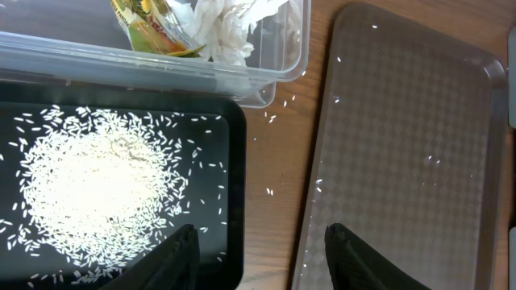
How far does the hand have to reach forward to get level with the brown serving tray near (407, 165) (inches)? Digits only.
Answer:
9.1
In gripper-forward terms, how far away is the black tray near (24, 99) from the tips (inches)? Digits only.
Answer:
6.2
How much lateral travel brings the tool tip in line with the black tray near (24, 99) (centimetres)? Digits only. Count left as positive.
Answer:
+21.2
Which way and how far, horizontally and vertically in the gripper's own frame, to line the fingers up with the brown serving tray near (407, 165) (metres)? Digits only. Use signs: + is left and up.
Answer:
[-0.197, -0.106]
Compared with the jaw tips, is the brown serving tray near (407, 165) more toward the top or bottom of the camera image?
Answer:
top
